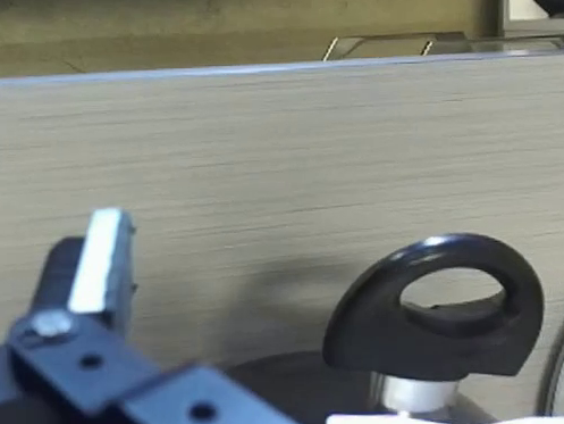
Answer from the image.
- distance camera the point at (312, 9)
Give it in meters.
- 1.446 meters
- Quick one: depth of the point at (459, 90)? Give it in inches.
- 16.7 inches
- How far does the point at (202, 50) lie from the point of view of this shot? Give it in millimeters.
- 1392 millimeters
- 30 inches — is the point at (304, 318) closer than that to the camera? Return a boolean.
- true
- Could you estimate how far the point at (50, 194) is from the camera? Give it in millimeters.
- 375 millimeters
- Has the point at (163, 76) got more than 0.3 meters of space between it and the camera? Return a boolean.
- true
